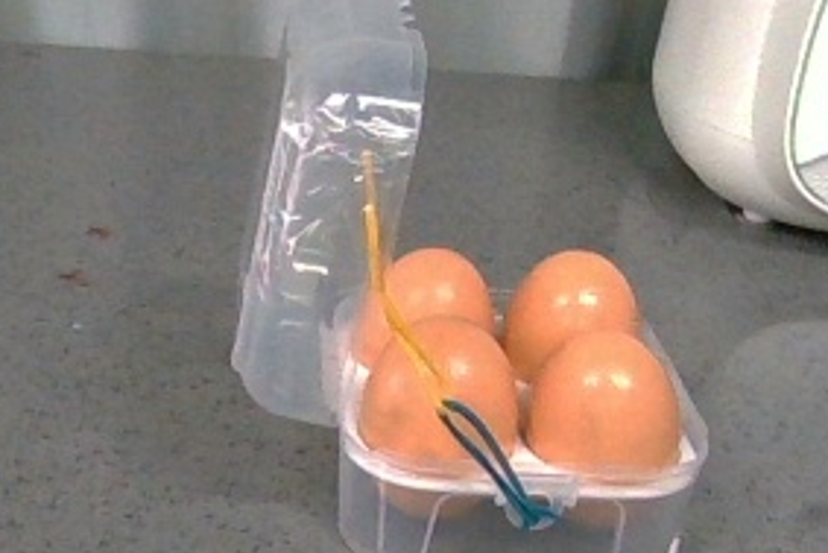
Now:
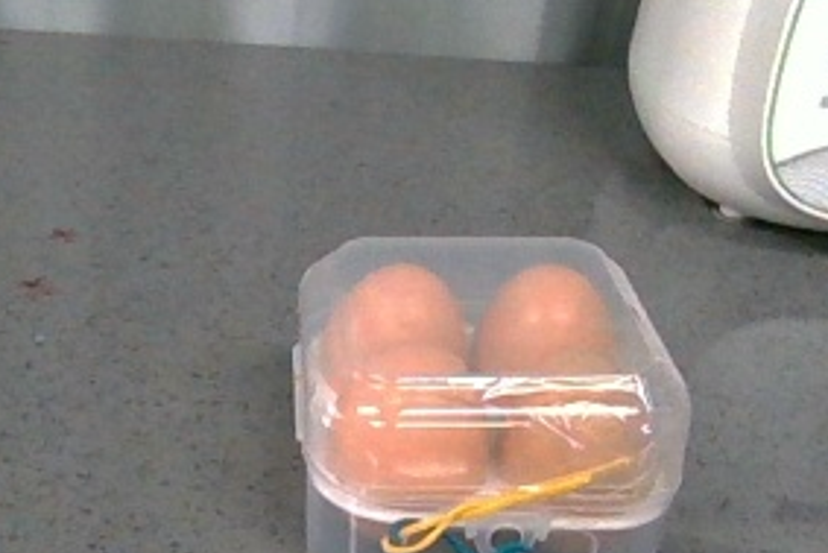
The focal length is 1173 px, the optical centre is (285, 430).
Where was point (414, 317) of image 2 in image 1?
[445, 296]
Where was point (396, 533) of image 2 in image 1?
[425, 500]
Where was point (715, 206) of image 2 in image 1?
[738, 210]
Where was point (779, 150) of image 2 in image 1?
[802, 151]
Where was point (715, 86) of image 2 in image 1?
[738, 90]
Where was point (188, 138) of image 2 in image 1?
[220, 145]
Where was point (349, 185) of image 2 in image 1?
hidden
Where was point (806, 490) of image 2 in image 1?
out of view
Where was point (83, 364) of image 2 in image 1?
[119, 349]
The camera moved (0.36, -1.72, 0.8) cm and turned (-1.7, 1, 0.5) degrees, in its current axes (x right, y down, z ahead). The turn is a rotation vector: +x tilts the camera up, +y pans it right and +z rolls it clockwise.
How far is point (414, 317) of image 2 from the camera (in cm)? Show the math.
Match in image 1: (445, 296)
Lens distortion: small
Without the rotation = (445, 296) rotated by (1.7, -1, -0.5) degrees = (423, 260)
Disparity in y = 260 - 317 = -57 px
Pixels from centre = 260 - 430 = -170 px
Depth = (focal length · move down - pixels from centre · move ahead) / disparity = (1173 · (-1.72) - (-170) · 0.8) / (-57) = (-2017.56 - (-136)) / (-57) = -1881.56 / (-57) = 33.0 cm
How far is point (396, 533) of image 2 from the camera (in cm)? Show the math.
Match in image 1: (425, 500)
Lens distortion: small
Without the rotation = (425, 500) rotated by (1.7, -1, -0.5) degrees = (405, 464)
Disparity in y = 464 - 533 = -69 px
Pixels from centre = 464 - 430 = 34 px
Depth = (focal length · move down - pixels from centre · move ahead) / disparity = (1173 · (-1.72) - 34 · 0.8) / (-69) = (-2017.56 - 27.2) / (-69) = -2044.76 / (-69) = 29.6 cm
